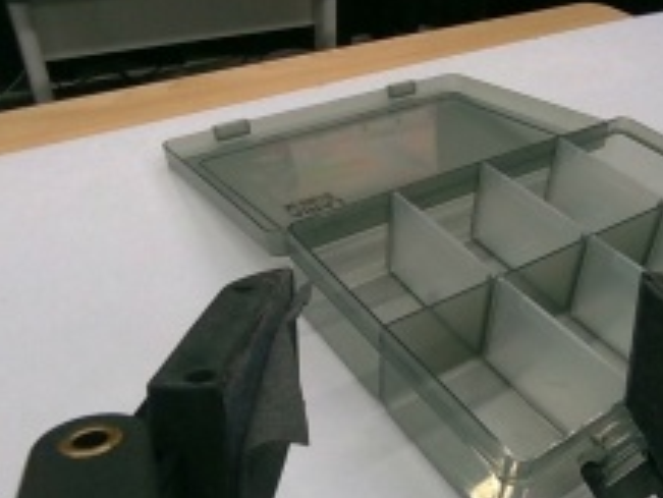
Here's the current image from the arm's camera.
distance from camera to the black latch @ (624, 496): 181 mm.
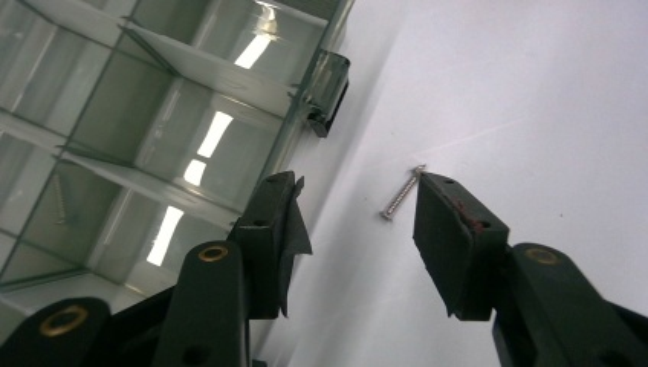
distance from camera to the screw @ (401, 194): 146 mm.
